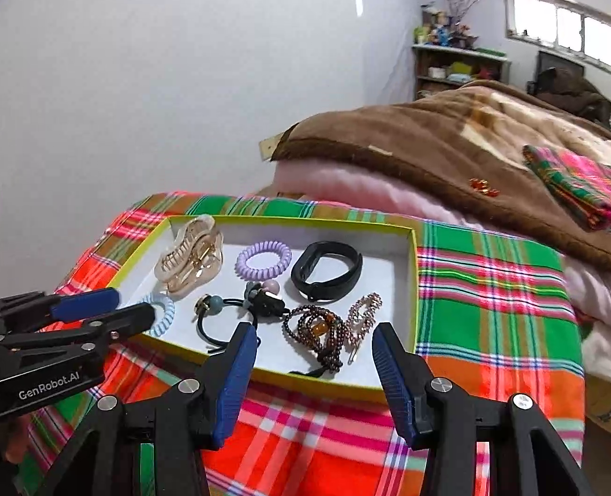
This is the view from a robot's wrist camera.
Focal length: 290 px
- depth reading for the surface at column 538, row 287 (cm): 20.7
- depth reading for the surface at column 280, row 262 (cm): 26.7
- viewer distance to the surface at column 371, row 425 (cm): 15.4
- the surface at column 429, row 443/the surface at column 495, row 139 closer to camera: surface at column 429, row 443
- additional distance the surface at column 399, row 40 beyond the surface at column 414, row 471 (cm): 142.5
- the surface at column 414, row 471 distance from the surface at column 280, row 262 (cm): 20.6
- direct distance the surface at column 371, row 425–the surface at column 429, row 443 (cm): 11.1
